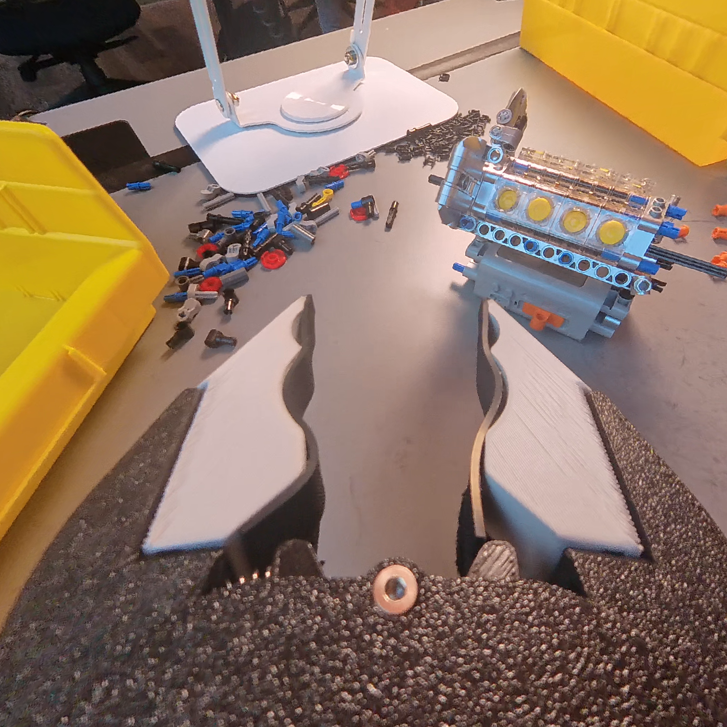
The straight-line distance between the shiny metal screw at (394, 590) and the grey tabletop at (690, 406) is twenty centimetres.
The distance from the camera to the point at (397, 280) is twenty-four centimetres.
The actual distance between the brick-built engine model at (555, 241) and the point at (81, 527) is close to nineteen centimetres.
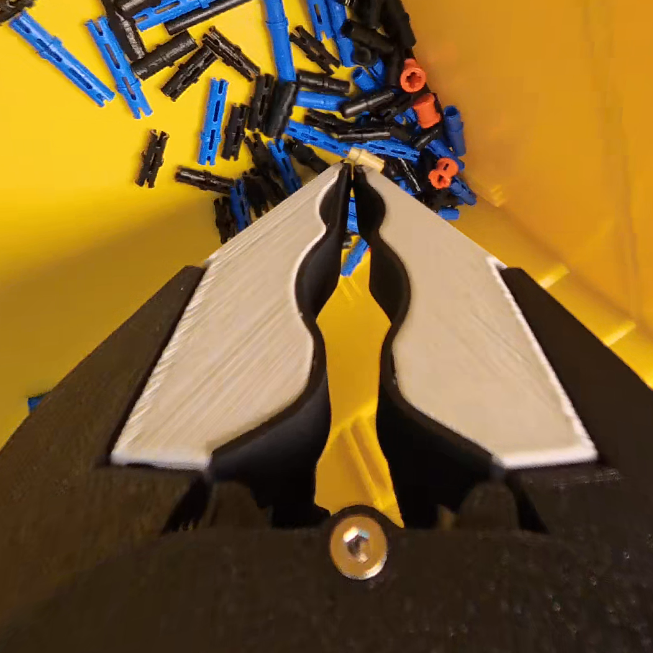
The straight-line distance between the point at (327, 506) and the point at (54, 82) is fourteen centimetres.
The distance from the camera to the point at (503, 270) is nine centimetres.
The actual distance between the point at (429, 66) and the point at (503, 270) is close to seven centimetres.
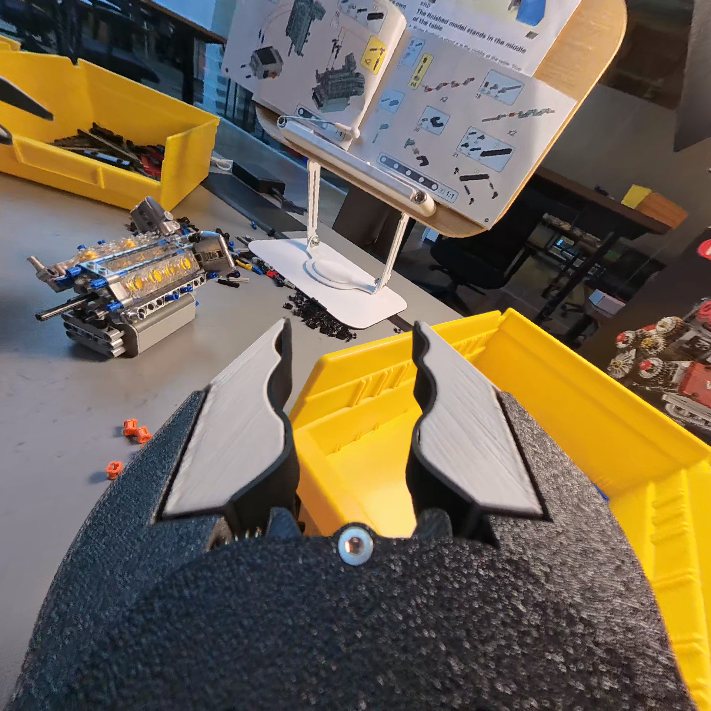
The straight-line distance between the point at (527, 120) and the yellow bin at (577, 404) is twenty-eight centimetres.
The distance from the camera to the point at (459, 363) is eleven centimetres.
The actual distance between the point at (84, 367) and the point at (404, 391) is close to twenty-four centimetres.
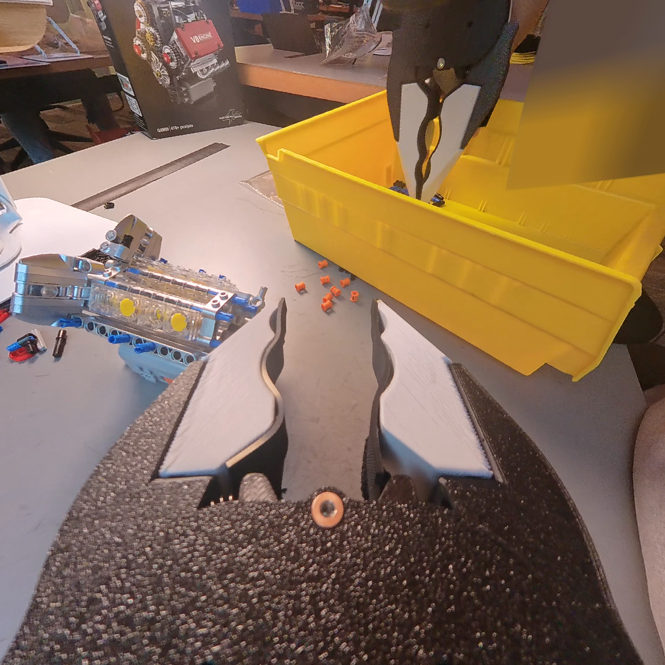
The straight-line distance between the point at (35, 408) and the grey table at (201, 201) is twenty-nine centimetres.
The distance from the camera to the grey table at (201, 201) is thirty-seven centimetres.
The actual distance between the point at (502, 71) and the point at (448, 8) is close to six centimetres.
